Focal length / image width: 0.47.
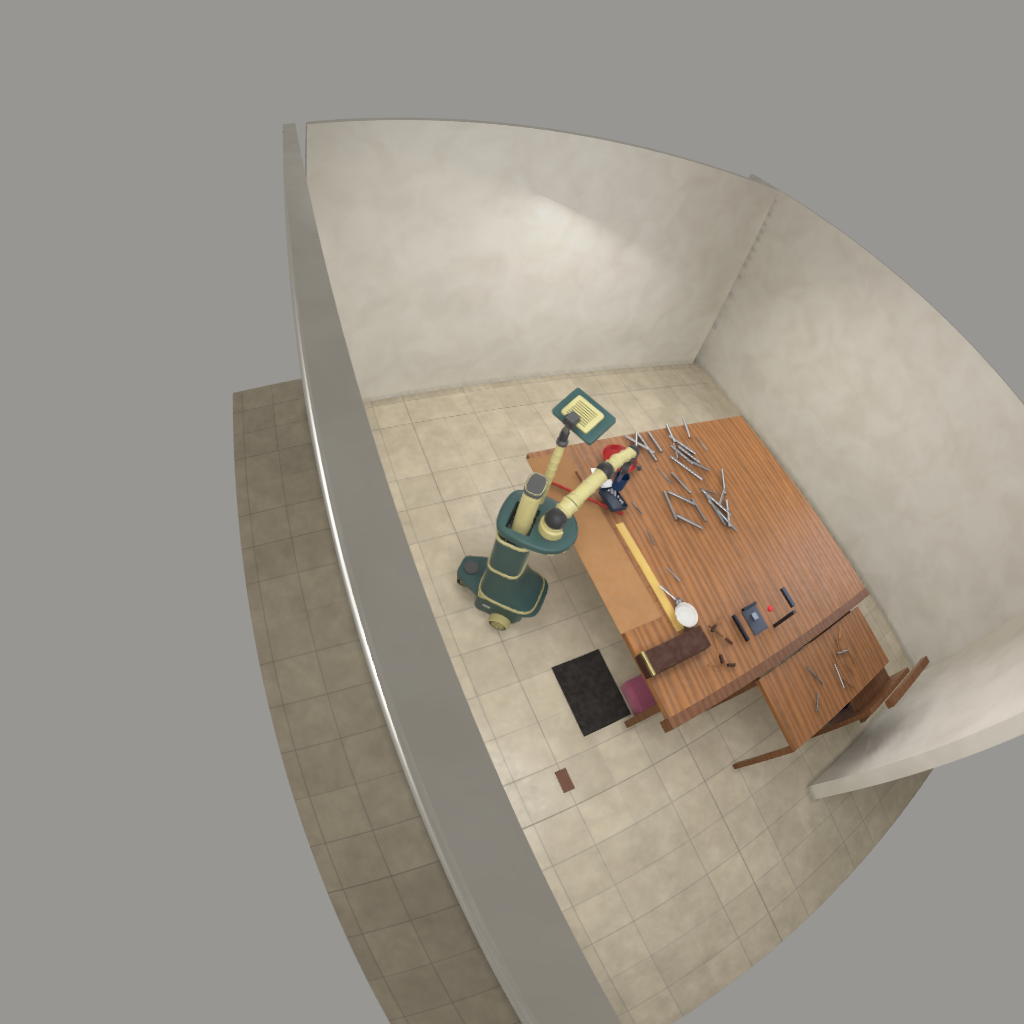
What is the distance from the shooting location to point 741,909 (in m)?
2.242

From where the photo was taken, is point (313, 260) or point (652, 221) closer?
point (313, 260)

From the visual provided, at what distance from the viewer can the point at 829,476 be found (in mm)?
4364

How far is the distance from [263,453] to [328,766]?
2.552 meters

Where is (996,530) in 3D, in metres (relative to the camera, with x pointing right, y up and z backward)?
(4.169, -0.159, -2.685)

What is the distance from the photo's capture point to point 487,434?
4272 millimetres

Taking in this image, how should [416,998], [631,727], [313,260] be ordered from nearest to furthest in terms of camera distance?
[313,260] < [416,998] < [631,727]

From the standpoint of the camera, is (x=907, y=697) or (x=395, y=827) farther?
(x=907, y=697)

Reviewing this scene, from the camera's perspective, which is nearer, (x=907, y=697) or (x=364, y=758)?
(x=364, y=758)

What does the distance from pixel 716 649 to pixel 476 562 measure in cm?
163.6

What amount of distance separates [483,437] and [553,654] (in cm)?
200.6

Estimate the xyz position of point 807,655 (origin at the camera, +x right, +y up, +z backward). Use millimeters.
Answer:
(1960, -952, -2713)

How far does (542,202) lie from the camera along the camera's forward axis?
323.4 centimetres

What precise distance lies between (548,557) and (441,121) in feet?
10.564

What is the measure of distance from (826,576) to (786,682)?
1.034 m

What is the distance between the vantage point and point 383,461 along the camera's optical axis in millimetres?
3881

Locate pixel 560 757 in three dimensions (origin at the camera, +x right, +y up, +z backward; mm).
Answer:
(305, -1546, -2780)

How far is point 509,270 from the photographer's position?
3.683 metres

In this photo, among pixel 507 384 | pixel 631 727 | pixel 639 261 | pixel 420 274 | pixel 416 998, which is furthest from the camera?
pixel 507 384

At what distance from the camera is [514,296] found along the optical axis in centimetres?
393.1

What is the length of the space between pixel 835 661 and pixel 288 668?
365.8 cm

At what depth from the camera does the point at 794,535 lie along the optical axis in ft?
10.803

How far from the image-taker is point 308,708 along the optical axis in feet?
8.716
